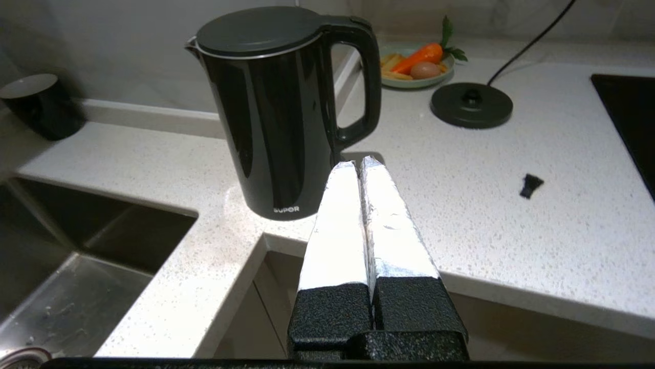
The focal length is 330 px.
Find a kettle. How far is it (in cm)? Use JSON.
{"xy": [260, 47], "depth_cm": 30.1}
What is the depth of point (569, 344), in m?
0.450
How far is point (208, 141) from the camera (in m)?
0.588
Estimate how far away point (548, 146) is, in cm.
52.4
